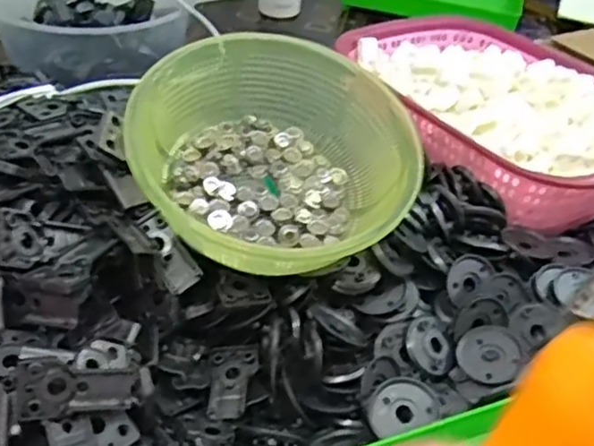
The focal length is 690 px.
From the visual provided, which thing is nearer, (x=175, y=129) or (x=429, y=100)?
(x=175, y=129)

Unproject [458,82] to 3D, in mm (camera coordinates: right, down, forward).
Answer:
(142, -124, 617)

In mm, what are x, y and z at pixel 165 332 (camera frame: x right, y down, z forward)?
(-85, 70, 440)

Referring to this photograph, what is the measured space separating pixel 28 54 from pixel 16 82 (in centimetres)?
3.6

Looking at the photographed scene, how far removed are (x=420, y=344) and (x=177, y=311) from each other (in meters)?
0.163

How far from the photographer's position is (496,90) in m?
0.621

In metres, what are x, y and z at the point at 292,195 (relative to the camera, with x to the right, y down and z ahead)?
(-0.003, -0.020, 0.495)

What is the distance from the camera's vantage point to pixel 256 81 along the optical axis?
0.534 metres

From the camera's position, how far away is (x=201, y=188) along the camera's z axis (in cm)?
48.2

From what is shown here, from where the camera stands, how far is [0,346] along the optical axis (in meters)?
0.379

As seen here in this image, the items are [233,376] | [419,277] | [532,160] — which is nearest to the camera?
[233,376]

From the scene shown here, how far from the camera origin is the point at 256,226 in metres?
0.475

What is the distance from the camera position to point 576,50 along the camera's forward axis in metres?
0.904

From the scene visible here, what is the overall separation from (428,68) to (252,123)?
19.6 centimetres

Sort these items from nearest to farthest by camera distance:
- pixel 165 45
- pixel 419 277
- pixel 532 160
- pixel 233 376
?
pixel 233 376 < pixel 419 277 < pixel 532 160 < pixel 165 45

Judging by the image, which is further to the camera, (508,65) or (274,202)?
(508,65)

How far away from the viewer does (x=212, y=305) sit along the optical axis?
45.7 centimetres

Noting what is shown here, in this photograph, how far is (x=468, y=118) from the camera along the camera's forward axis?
0.625 m

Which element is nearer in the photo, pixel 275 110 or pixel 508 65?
pixel 275 110

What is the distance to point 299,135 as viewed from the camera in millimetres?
535

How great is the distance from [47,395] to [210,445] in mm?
96

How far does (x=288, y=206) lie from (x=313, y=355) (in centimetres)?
10.8

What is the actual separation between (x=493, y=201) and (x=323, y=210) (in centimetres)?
17.4
